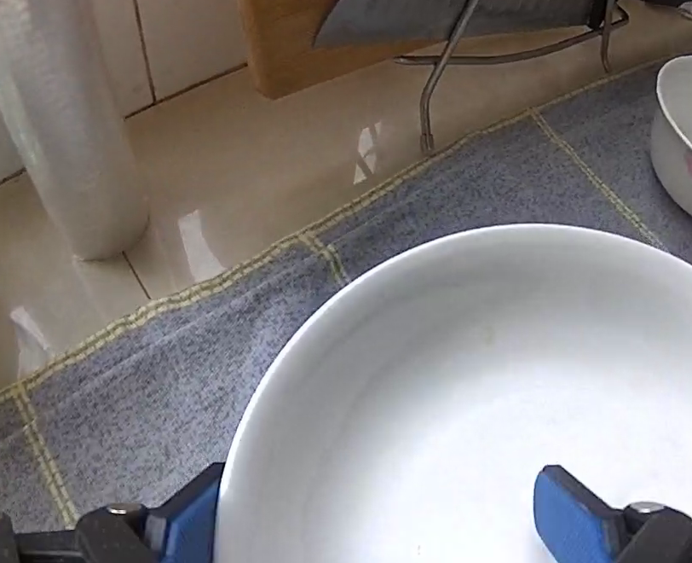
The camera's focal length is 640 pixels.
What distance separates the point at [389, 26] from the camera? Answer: Close to 26.7 cm.
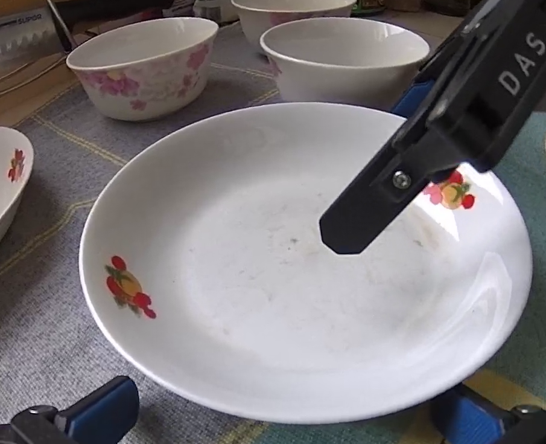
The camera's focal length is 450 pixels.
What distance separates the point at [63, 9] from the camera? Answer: Close to 33.4 cm.
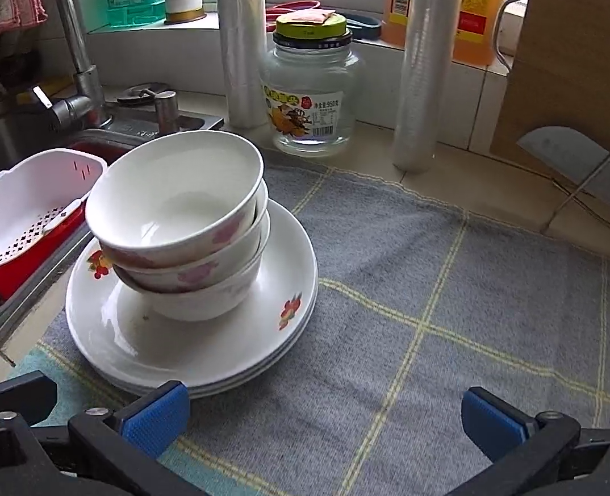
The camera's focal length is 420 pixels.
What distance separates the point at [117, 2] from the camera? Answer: Close to 58.9 cm.
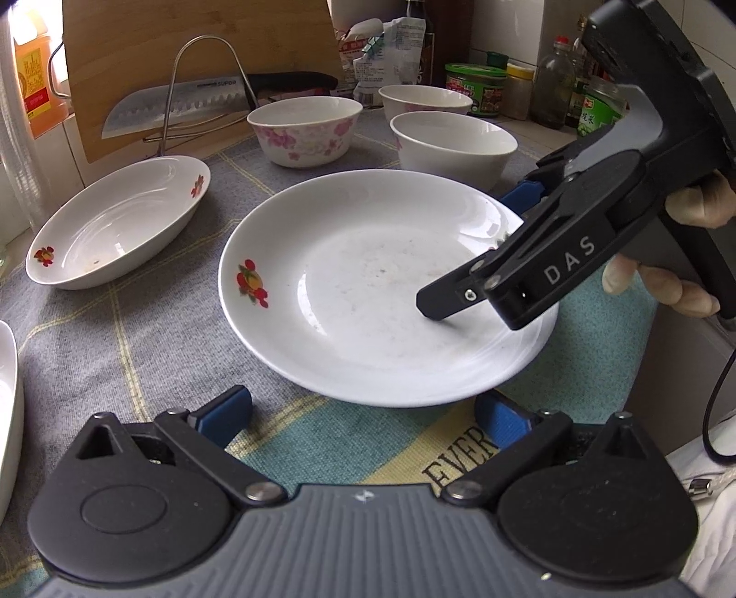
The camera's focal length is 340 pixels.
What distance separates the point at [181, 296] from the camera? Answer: Close to 19.5 cm.
